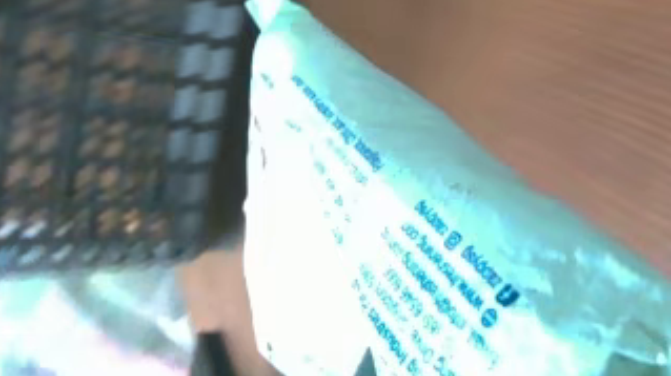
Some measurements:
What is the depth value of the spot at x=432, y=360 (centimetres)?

Around 7.3 centimetres

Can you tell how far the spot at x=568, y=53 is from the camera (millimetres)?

Around 232 millimetres

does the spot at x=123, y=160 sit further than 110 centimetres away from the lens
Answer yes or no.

No

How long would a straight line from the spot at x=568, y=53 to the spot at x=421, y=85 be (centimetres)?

Around 10.5 centimetres

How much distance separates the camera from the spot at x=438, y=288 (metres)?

Around 0.074 metres

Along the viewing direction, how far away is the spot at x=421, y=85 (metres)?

Around 0.330 metres

